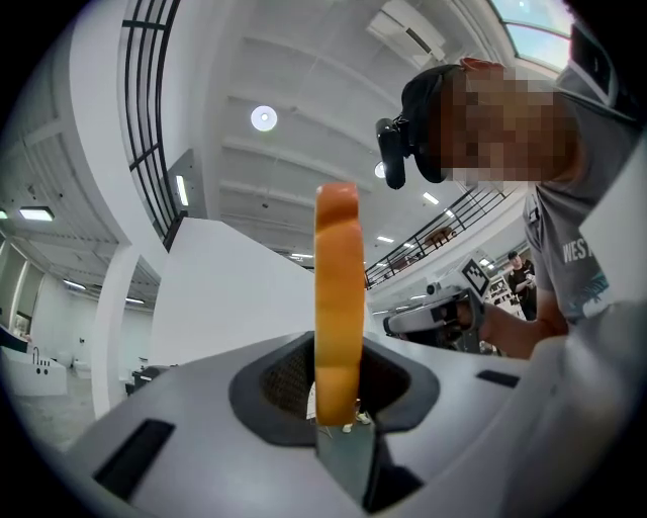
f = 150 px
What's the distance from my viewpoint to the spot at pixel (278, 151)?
4.003 m.
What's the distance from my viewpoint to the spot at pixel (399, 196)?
5.575 m.
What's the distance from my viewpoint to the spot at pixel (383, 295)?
4.940 m.
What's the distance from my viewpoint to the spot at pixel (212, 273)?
2.188 m.
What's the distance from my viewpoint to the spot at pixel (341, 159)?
4.502 m.
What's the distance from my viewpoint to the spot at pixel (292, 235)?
7.090 m.
